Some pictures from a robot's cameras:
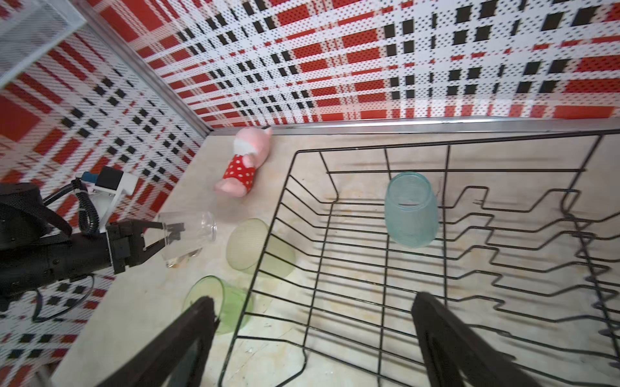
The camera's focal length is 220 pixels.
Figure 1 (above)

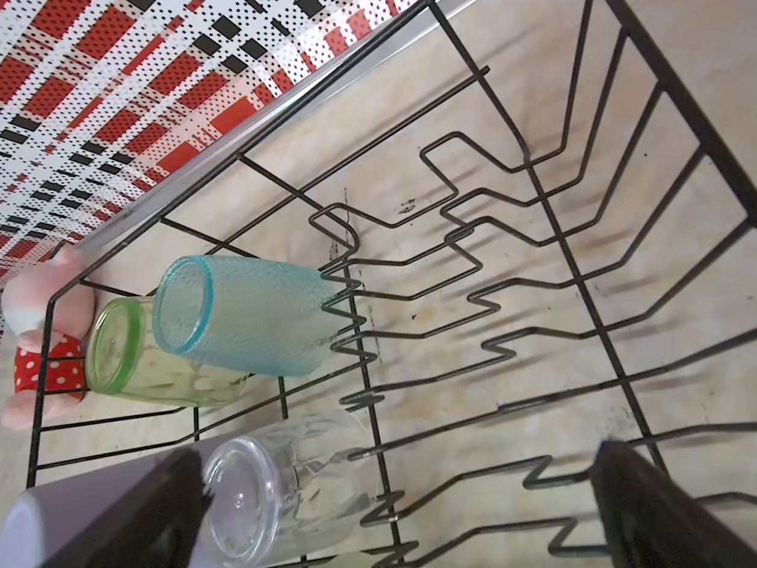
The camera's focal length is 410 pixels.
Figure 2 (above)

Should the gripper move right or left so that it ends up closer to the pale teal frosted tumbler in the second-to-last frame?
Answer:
right
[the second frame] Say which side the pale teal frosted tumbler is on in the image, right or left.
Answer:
left
